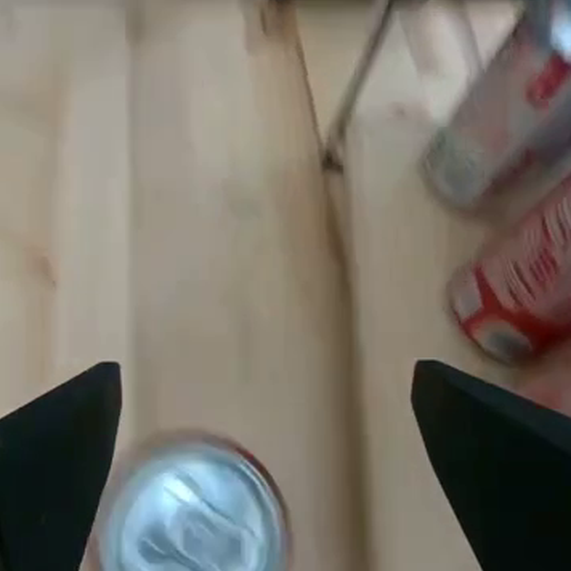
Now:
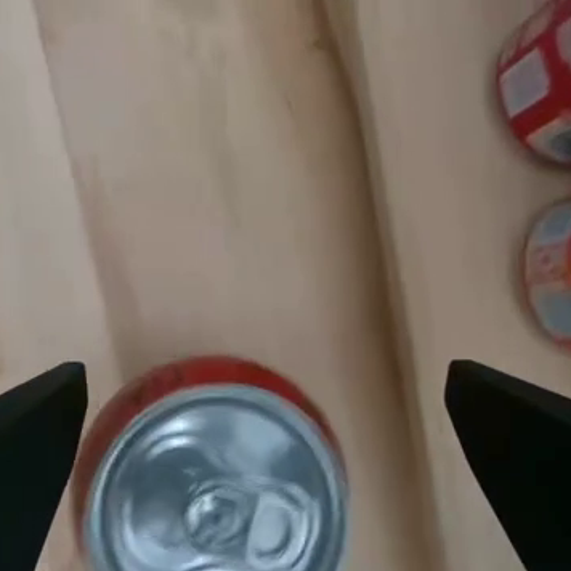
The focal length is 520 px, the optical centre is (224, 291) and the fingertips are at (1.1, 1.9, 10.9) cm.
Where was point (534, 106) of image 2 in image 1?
[475, 315]
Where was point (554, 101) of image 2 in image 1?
[486, 312]
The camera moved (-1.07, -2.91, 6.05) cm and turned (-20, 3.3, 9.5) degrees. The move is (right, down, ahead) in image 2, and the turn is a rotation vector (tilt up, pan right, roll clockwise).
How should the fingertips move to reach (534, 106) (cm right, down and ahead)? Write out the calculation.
Match in image 1: (475, 315)
Lens distortion: small
Corrected for the turn = (475, 315) rotated by (20, -3.3, -9.5) degrees = (438, 89)
Parallax in x = 438 - 534 = -96 px
Pixels from centre = 438 - 224 = 214 px
Depth = (focal length * move right - pixels from centre * move ahead) / parallax = (520 * (-1.07) - 214 * 6.05) / (-96) = (-556.4 - 1294.7) / (-96) = -1851.1 / (-96) = 19.3 cm
Right of the camera: about 11.7 cm
Down from the camera: about -6.9 cm
Offset = (right, down, depth) - fingertips = (11.7, -6.9, 19.3) - (1.1, 1.9, 10.9) = (10.6, -8.8, 8.4) cm
Is that point where the fingertips would close? no
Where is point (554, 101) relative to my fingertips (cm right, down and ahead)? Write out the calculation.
Match in image 1: (486, 312)
Lens distortion: small
Corrected for the turn = (486, 312) rotated by (20, -3.3, -9.5) degrees = (449, 84)
Parallax in x = 449 - 554 = -105 px
Pixels from centre = 449 - 224 = 225 px
Depth = (focal length * move right - pixels from centre * move ahead) / parallax = (520 * (-1.07) - 225 * 6.05) / (-105) = (-556.4 - 1361.25) / (-105) = -1917.65 / (-105) = 18.3 cm
Right of the camera: about 11.8 cm
Down from the camera: about -6.7 cm
Offset = (right, down, depth) - fingertips = (11.8, -6.7, 18.3) - (1.1, 1.9, 10.9) = (10.7, -8.6, 7.4) cm
Is that point where the fingertips would close? no
